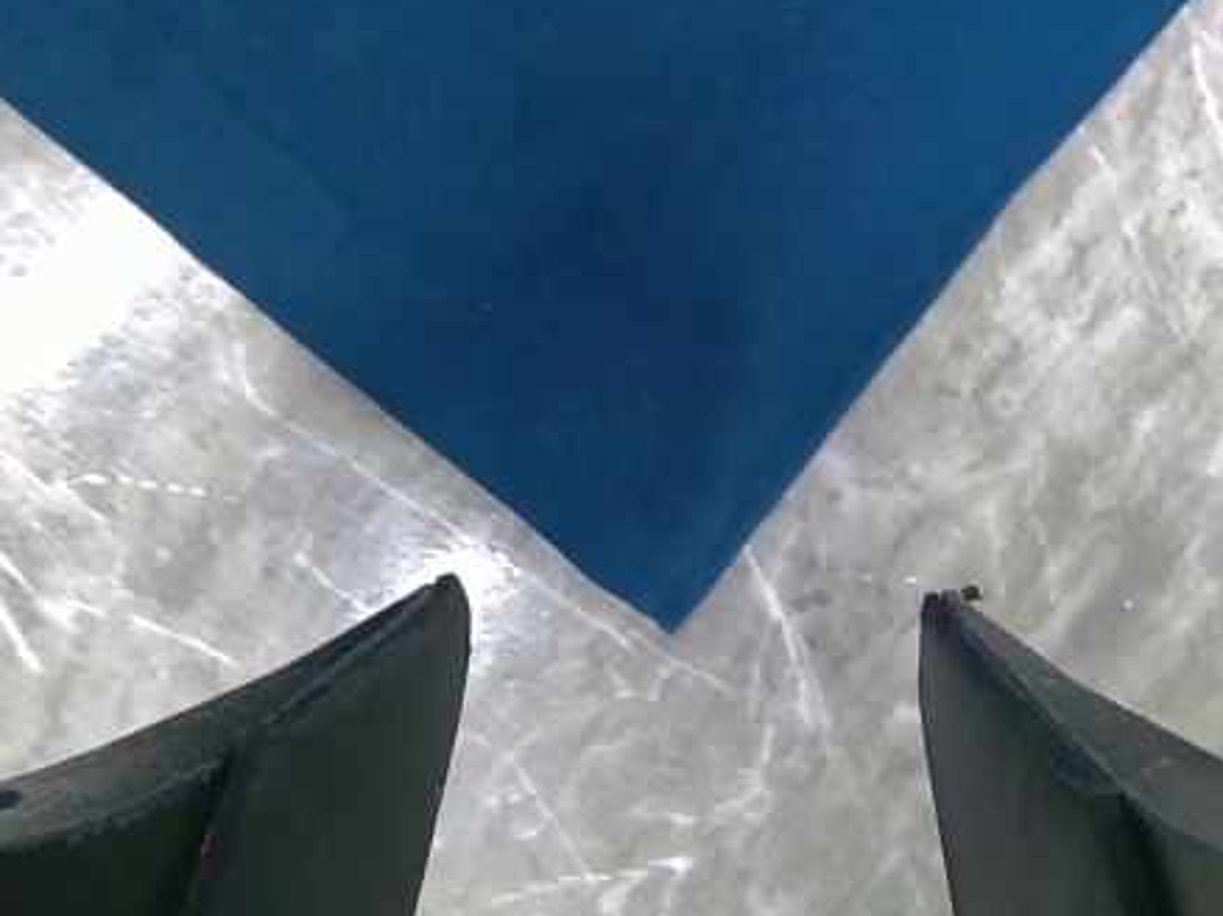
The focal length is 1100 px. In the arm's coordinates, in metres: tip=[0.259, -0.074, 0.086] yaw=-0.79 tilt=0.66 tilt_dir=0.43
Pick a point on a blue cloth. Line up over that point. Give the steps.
Blue cloth: pixel (598, 121)
Where the gripper would land: (608, 473)
Offset right in the image ≈ -0.002 m
Offset up in the image ≈ 0.068 m
Image right, in the arm's axes = (cos(yaw), sin(yaw)) = (cos(-0.79), sin(-0.79)) = (0.704, -0.710)
Image up, in the arm's axes = (-sin(yaw), cos(yaw)) = (0.710, 0.704)
Move = offset right × image right + offset up × image up = -0.002 × (0.704, -0.710) + 0.068 × (0.710, 0.704) = (0.047, 0.049) m
New position = tip + move = (0.259, -0.074) + (0.047, 0.049) = (0.306, -0.025) m
Distance to move = √(0.047² + 0.049²) = 0.068 m
Already lined up (within 0.02 m)? 0.068 ≥ 0.02, so no
